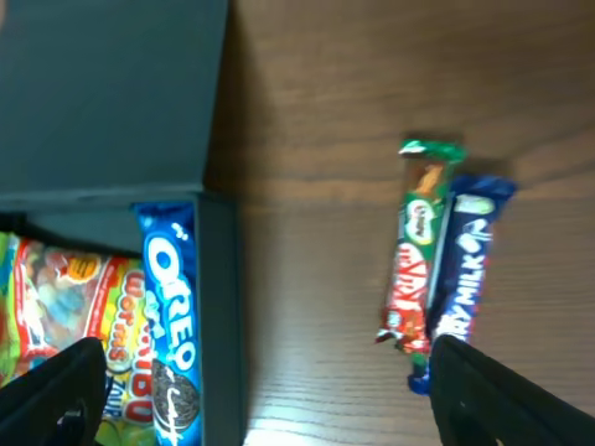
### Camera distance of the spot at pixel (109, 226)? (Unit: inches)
I'd say 11.9 inches.

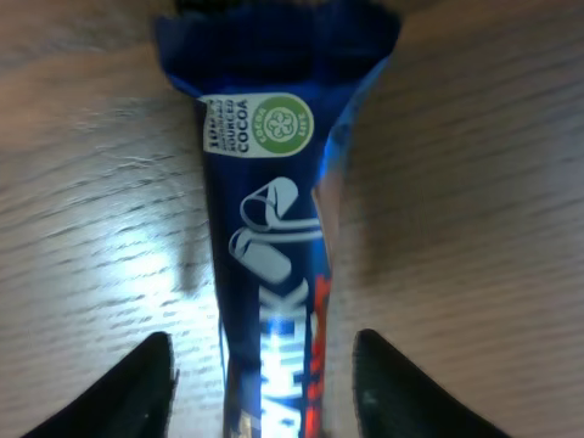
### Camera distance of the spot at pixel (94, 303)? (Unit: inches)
I'd say 4.1 inches.

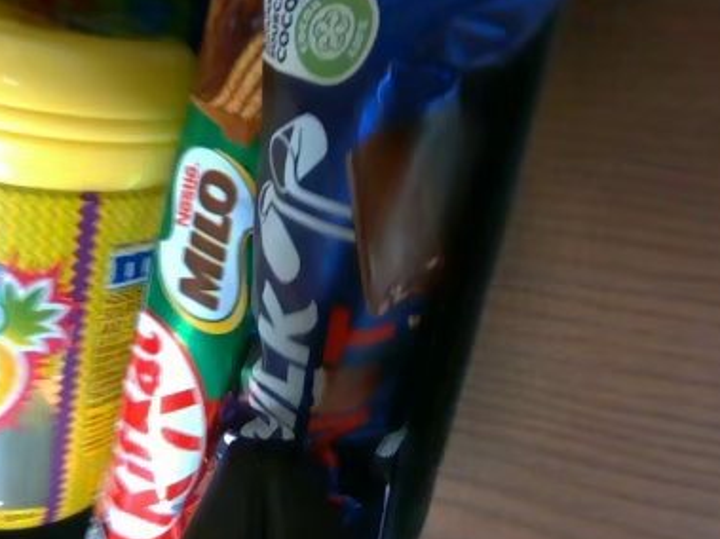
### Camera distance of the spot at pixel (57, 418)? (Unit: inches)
I'd say 3.6 inches.

